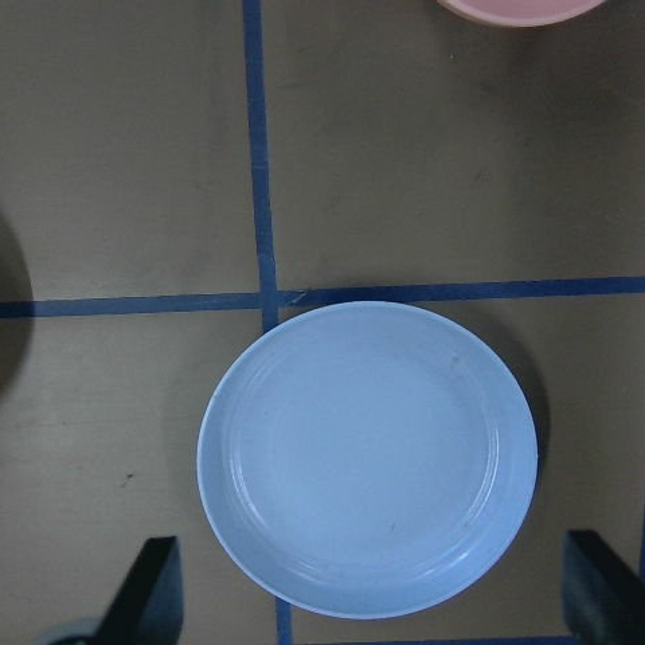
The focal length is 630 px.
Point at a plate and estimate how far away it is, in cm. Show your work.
Location: (367, 453)
Edges: (198, 460), (536, 460)
Apparent size = 536 - 198 = 338 px
True size ≈ 20.2 cm
Distance from the camera = focal length · true size / apparent size = 630 · 20.2 / 338 = 37.7 cm
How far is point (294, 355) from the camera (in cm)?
37.1
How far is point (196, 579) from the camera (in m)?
0.41
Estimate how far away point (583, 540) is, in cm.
13.8
